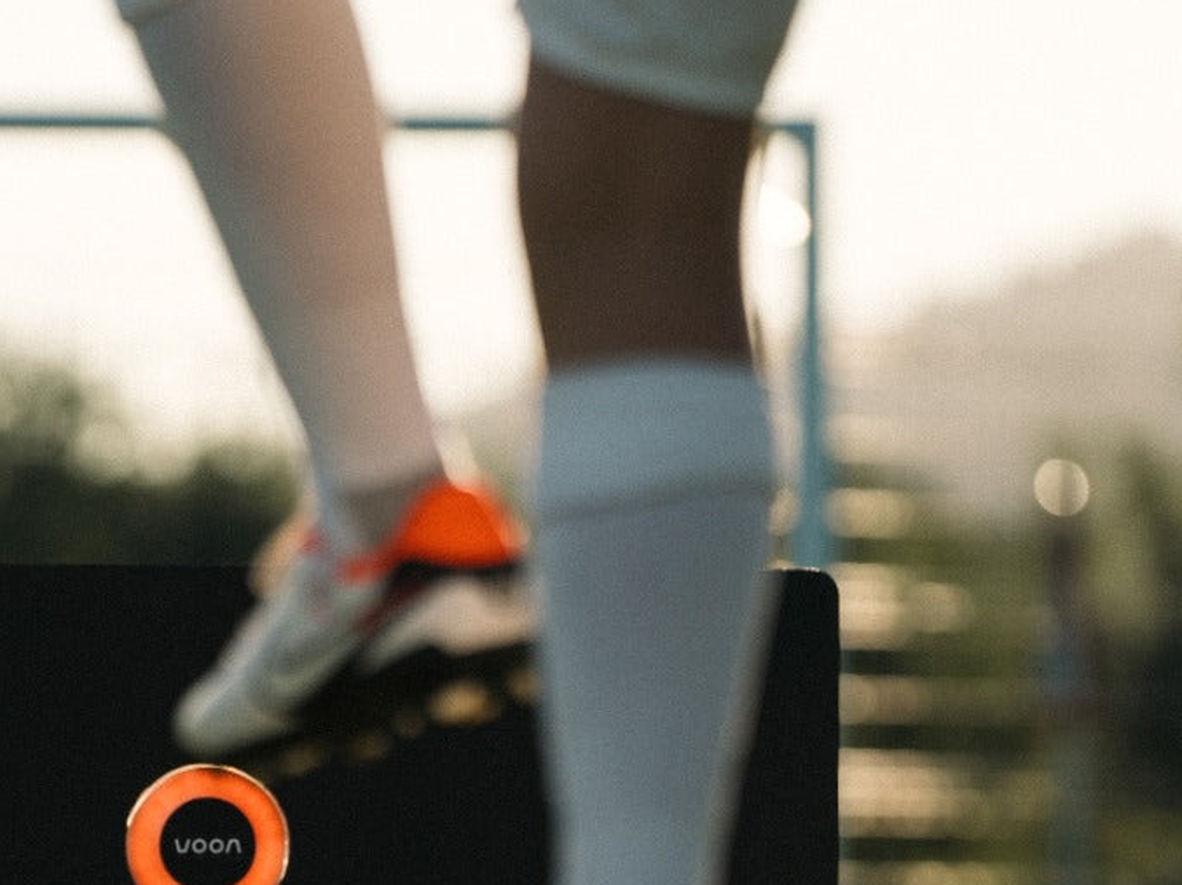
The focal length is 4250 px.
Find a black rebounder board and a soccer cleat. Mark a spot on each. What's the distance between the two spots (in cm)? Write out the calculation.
Black rebounder board: pixel (56, 775), depth ≈ 300.1 cm
Soccer cleat: pixel (372, 641), depth ≈ 237.0 cm
Difference in the image plane ≈ 23.5 cm
Depth difference = 300.1 - 237.0 = 63.1 cm
Distance = √(difference in the image plane² + depth difference²) = √(23.5² + 63.1²) = 67.3 cm
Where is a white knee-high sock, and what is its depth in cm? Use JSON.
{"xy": [283, 161], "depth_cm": 240.2}
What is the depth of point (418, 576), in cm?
236.6
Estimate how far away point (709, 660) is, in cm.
221.1
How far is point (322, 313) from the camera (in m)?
2.414
